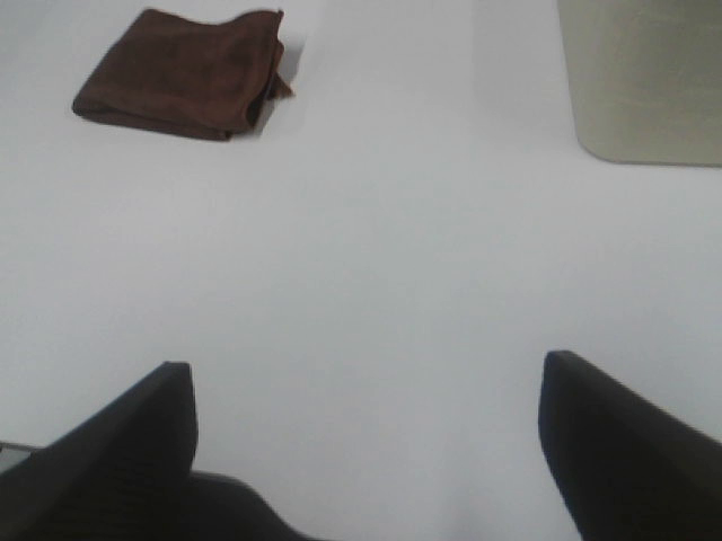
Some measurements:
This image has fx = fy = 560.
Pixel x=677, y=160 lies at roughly 43 centimeters from the camera.
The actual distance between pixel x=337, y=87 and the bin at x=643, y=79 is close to 26 centimeters.
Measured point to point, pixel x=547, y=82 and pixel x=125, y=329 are 41 centimeters apart.
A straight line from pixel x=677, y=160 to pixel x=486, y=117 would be 15 centimeters long.
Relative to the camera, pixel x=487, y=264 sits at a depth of 41 centimeters.
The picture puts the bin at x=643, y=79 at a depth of 37 centimeters.
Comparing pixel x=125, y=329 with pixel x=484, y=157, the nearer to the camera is pixel x=125, y=329.
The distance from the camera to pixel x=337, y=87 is 53 centimeters.
